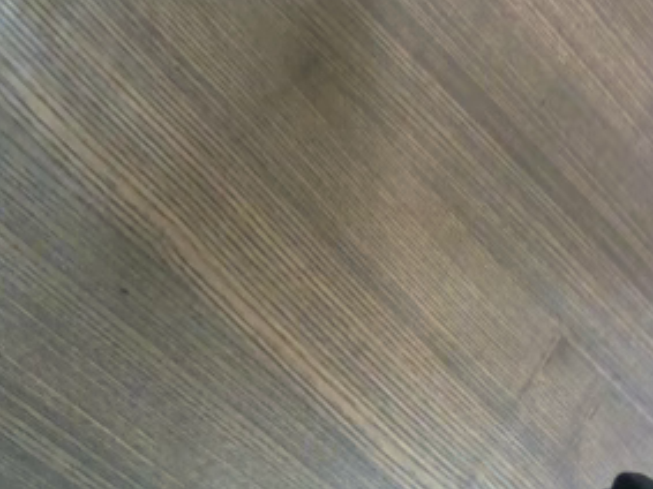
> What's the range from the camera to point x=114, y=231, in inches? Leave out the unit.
9.8
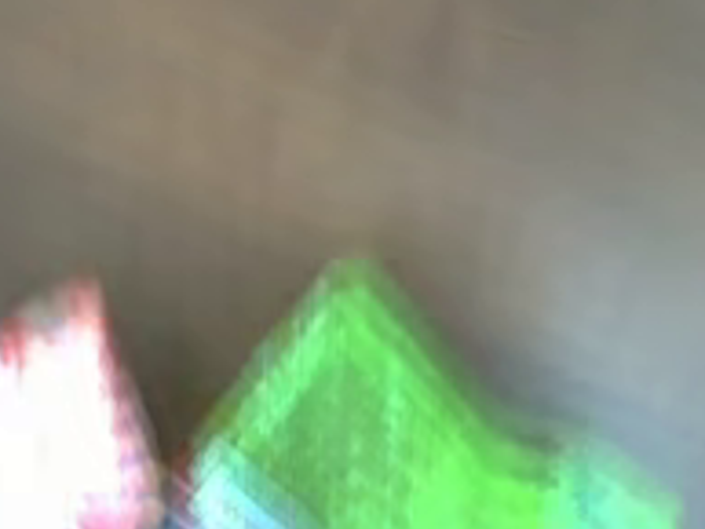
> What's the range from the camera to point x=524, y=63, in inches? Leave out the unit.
13.8
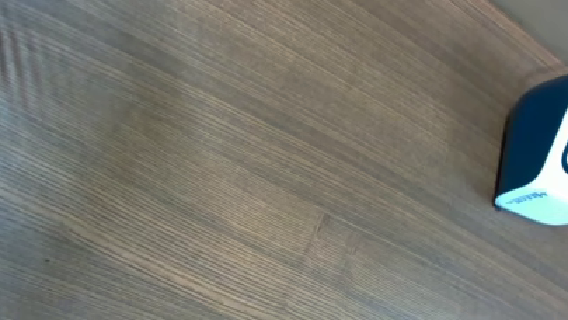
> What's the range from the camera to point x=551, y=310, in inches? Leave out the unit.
16.9
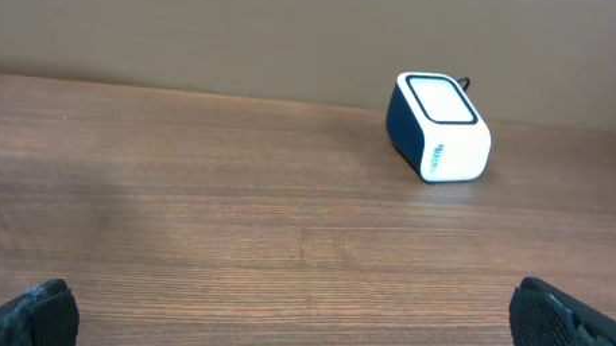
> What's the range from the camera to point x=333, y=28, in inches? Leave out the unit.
23.0
